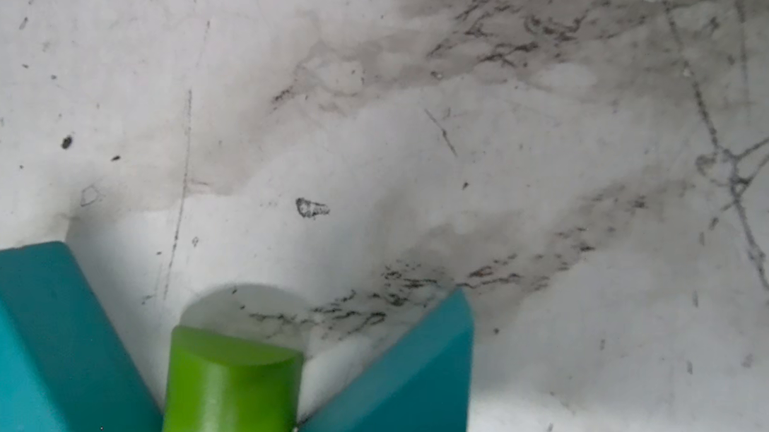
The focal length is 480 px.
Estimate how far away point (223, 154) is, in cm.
12.8
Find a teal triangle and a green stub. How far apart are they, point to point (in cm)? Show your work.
Teal triangle: at (57, 405), depth ≈ 10.7 cm
Green stub: at (232, 397), depth ≈ 11.3 cm
Gap in the image plane ≈ 3.8 cm
Depth gap = 11.3 − 10.7 = 0.6 cm
Total distance = √(gap in the image plane² + depth gap²) = √(3.8² + 0.6²) = 3.8 cm
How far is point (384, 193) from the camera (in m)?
0.122
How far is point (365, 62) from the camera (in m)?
0.121
